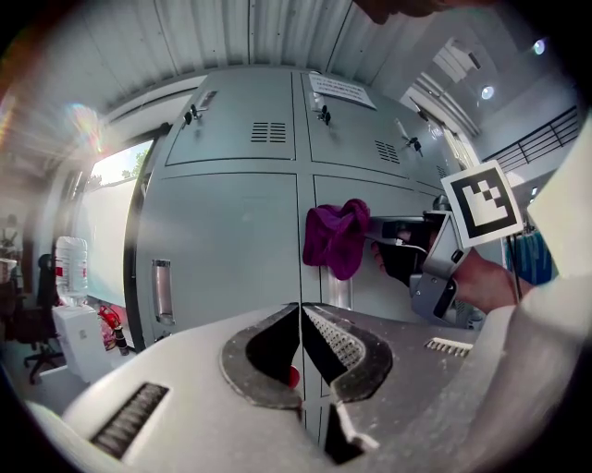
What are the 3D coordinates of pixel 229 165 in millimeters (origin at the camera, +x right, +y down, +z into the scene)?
(-117, -123, 216)

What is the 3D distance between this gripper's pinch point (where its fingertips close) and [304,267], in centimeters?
9.7

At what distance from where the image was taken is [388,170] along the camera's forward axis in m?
0.27

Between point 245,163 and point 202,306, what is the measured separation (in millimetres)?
242

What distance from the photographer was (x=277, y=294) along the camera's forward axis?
194mm

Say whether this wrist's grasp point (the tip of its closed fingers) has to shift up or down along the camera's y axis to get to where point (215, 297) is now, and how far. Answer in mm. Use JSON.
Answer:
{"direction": "down", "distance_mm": 38}

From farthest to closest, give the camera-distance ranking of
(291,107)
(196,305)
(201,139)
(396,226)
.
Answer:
(291,107), (201,139), (196,305), (396,226)

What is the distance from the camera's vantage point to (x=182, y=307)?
16.5 cm

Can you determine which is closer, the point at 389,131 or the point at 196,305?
the point at 196,305

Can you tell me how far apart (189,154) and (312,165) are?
239 mm

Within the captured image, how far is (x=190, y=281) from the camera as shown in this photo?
0.575 ft

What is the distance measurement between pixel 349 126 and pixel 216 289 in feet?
1.44

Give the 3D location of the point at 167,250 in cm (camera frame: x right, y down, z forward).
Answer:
(-20.6, 2.4, 17.6)

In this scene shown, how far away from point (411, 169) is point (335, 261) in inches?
13.73

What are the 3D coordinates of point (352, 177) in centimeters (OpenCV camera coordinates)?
(10.9, -11.4, 25.1)

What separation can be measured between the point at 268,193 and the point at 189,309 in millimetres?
223

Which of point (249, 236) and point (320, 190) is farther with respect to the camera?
point (320, 190)

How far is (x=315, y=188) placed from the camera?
233 mm

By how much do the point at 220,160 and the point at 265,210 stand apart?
130 mm

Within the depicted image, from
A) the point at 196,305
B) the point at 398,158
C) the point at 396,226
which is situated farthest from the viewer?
the point at 398,158

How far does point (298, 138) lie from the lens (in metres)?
0.25

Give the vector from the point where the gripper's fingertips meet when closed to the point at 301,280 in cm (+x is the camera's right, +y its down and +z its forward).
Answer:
(-0.2, 1.3, 9.3)

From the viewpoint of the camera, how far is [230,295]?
18.3cm

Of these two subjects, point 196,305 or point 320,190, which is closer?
point 196,305

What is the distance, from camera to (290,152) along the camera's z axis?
23.8 cm

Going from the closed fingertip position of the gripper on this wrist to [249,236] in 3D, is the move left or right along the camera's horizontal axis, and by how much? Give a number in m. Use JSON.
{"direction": "left", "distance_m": 0.079}

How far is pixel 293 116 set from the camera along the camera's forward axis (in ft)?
0.85
